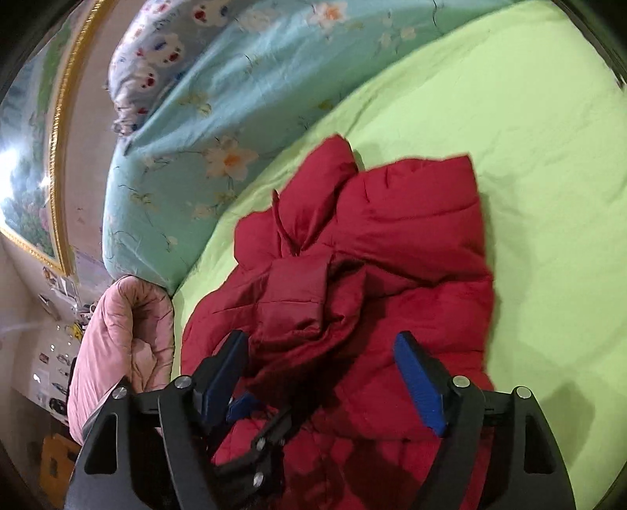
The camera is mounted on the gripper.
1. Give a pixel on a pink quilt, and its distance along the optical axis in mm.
117,334, 553 millimetres
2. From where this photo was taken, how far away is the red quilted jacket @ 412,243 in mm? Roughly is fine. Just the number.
142
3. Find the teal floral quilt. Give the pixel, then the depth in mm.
176,156, 376 millimetres
